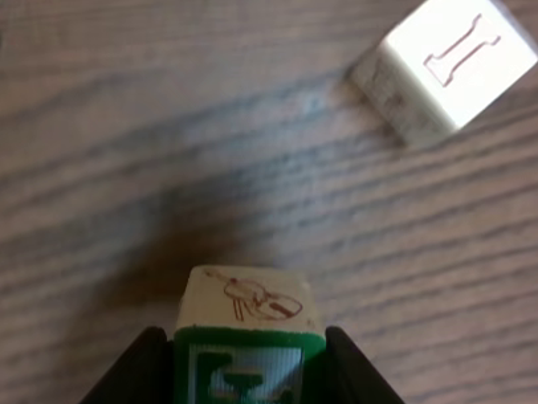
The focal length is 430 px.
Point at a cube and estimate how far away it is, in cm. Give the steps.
Location: (459, 52)
Edge pixels: (406, 17), (484, 109)
Size in pixels = √((484 − 406)² + (109 − 17)²) = 121 px
Physical size ≈ 3.0 cm
Distance from the camera = focal length × physical size ÷ size in pixels = 430 × 3.0 ÷ 121 = 10.7 cm
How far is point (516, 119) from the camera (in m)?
0.138
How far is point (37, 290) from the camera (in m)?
0.132
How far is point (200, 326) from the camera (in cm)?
7.7
